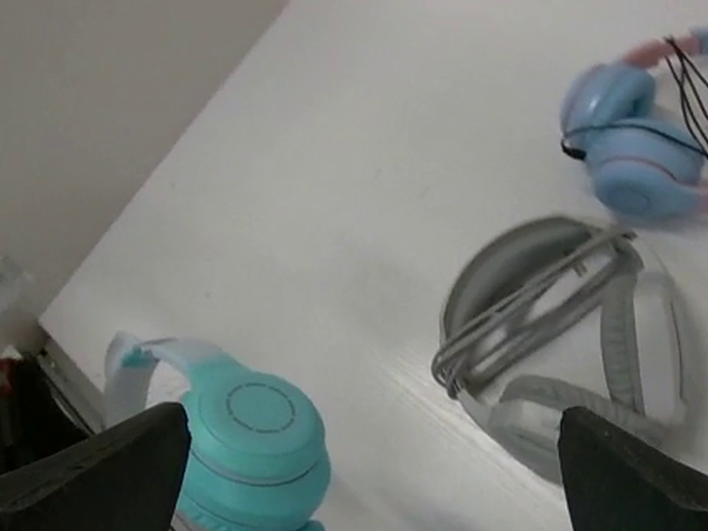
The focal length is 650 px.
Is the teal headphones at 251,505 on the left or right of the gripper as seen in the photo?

left

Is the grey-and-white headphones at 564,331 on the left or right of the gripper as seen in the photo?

right

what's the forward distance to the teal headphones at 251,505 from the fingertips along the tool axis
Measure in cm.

roughly 4.8 cm

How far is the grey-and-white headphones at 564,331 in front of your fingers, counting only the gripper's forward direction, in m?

roughly 0.275 m

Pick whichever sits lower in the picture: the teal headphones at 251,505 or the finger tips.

the teal headphones at 251,505

